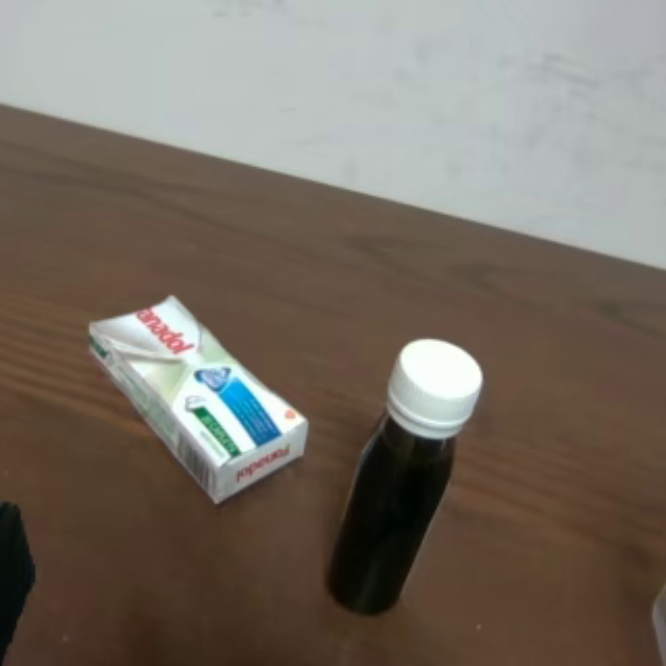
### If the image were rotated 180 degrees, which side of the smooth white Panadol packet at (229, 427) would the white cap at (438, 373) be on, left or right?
left

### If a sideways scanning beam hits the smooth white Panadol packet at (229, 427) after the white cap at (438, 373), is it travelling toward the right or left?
left

